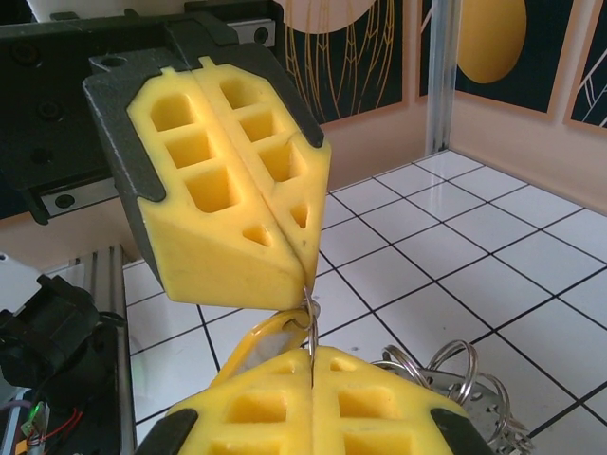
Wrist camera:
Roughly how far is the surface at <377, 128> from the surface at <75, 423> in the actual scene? roughly 28.3 inches
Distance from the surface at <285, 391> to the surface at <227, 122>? Estimated: 2.5 inches.
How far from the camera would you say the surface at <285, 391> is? I'd say 2.7 inches.
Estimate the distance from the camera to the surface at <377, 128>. Somewhere near 31.9 inches.
